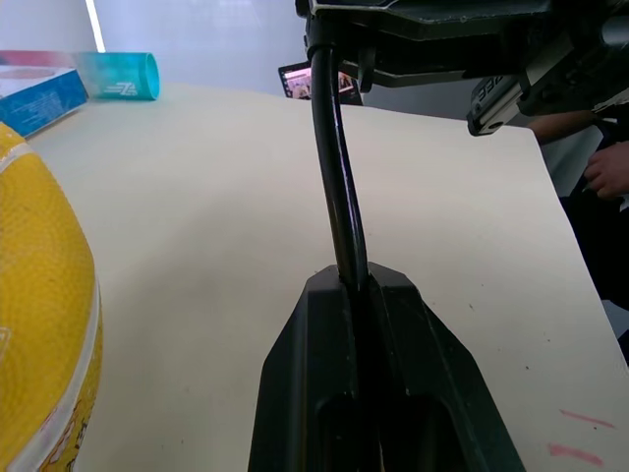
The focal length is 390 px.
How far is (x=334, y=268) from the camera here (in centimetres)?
9.2

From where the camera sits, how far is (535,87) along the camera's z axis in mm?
112

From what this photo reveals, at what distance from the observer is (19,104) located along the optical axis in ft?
1.264

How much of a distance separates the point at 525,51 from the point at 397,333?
0.098m

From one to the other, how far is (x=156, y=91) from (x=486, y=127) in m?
0.535

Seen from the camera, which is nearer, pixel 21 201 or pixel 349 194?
pixel 349 194

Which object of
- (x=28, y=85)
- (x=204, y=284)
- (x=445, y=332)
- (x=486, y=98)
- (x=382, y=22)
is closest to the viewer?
(x=445, y=332)

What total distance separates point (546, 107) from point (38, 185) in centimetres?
15.8

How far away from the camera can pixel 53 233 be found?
0.371 ft

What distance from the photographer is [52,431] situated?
8.8 centimetres

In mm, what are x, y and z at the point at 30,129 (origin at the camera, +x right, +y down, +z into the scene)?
(-296, -112, 402)

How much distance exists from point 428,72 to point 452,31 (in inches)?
0.79

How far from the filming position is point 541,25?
0.104 metres

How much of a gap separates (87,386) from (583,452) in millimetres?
188

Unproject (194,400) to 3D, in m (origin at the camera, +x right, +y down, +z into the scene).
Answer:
(-0.052, 0.070, 0.166)

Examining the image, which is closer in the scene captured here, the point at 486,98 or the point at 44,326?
the point at 44,326

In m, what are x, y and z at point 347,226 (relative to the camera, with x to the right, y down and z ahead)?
(0.007, -0.002, 0.084)

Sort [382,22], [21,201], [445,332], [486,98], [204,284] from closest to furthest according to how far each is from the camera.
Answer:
[445,332] < [382,22] < [21,201] < [486,98] < [204,284]

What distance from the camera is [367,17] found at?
0.091m

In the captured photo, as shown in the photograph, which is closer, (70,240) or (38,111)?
(70,240)

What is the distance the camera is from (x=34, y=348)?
0.289 feet

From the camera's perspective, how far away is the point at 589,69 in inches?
3.89

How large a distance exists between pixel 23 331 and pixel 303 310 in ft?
0.220
